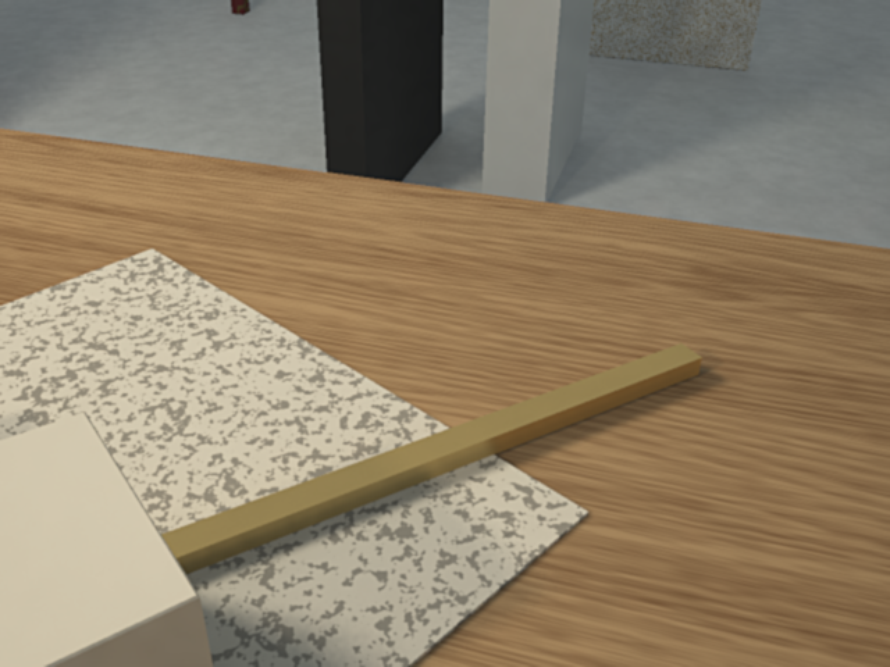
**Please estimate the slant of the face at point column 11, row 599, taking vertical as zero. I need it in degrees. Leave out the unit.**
90

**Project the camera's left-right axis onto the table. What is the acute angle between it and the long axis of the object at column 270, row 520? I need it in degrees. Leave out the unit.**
31

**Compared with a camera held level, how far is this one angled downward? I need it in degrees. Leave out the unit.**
33

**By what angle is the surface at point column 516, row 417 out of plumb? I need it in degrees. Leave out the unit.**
90

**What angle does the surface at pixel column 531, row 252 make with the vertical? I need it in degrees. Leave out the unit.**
90

